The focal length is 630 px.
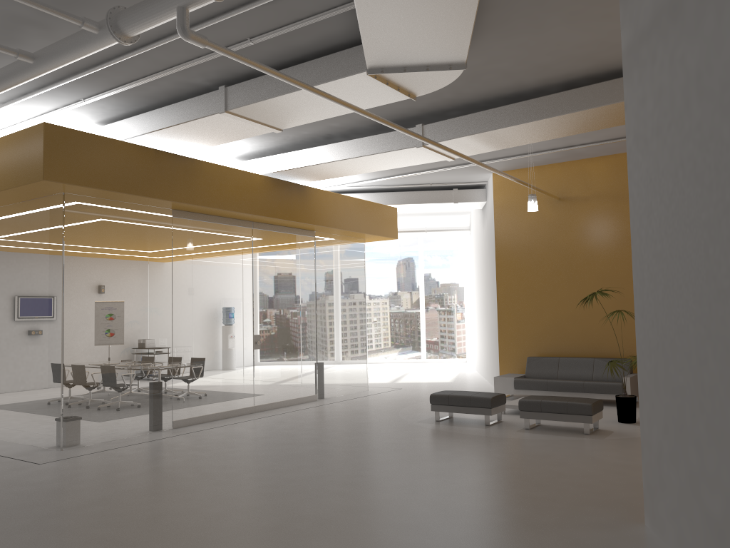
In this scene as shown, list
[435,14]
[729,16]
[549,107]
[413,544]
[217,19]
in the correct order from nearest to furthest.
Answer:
1. [729,16]
2. [413,544]
3. [435,14]
4. [217,19]
5. [549,107]

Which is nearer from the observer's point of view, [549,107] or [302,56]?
[302,56]

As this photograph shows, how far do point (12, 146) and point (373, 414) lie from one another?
6458mm

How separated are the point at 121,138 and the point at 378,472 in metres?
5.74

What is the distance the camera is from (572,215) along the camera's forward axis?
39.8 feet

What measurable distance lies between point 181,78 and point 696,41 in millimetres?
5753

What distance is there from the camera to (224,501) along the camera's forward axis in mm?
5615

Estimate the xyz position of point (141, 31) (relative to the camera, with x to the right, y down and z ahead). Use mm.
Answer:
(-1817, -1973, 5139)

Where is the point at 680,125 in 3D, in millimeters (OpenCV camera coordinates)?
(1975, -926, 3959)

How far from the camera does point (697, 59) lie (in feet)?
12.1

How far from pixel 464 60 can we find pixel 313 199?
18.9ft

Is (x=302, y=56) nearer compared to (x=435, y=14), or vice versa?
(x=435, y=14)

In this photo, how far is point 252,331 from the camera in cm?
1084

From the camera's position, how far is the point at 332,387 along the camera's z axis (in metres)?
12.6

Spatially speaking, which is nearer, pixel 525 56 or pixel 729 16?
pixel 729 16

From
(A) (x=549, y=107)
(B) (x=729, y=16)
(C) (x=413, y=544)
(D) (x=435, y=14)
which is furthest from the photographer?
(A) (x=549, y=107)

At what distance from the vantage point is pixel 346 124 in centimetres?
956

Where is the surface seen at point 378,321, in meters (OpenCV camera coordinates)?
(0.47, 1.59, 21.15)

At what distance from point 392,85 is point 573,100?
8.15ft

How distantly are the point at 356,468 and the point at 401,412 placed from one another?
150 inches

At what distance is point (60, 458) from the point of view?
7518 millimetres

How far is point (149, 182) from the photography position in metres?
8.67

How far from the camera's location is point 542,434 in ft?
27.4
